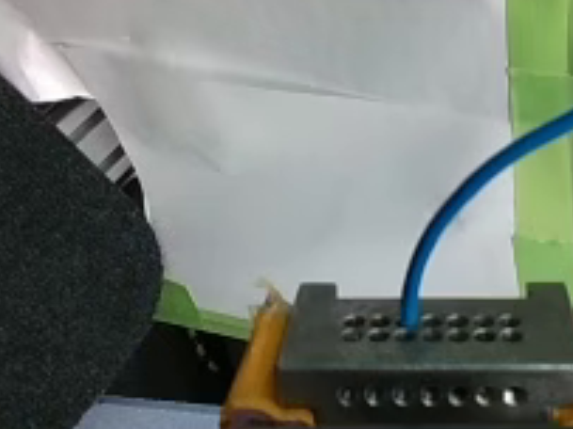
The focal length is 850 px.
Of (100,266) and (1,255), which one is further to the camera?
(100,266)

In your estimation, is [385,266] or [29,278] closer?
[385,266]

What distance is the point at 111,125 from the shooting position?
1.716 feet

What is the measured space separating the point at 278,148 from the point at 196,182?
8.3 cm

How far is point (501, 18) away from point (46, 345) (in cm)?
33.4

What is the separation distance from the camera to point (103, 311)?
536mm

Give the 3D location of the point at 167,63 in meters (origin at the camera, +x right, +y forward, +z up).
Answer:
(-0.059, 0.447, 0.077)

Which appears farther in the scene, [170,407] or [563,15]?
[170,407]

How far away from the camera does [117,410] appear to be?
0.581 metres

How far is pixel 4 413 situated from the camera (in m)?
0.495

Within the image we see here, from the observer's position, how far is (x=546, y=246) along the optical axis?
1.225 ft

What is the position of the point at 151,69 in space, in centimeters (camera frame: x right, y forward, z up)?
(-6.9, 46.0, 7.6)

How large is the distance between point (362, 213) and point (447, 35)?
0.420 ft

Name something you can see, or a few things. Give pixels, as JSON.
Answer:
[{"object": "thin blue cable", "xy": [549, 125]}]

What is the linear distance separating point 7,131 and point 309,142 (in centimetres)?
18.9

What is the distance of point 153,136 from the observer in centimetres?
50.4

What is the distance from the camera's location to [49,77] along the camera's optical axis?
0.511 metres

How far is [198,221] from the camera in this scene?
0.527 metres
